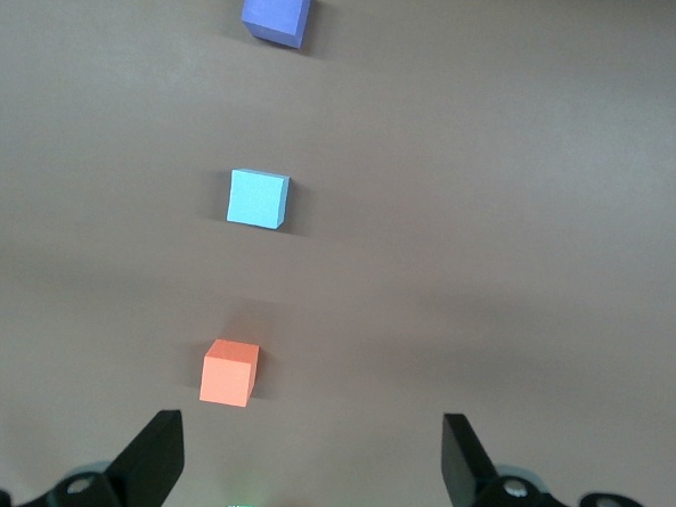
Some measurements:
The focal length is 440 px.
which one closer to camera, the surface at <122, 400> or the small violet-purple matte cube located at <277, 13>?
small violet-purple matte cube located at <277, 13>
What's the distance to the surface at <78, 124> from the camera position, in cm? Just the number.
55.0
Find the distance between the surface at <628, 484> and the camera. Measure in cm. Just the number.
66.5
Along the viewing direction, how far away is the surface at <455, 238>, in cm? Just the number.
58.3
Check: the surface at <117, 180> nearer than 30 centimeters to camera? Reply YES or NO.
NO
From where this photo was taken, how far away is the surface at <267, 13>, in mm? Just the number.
471
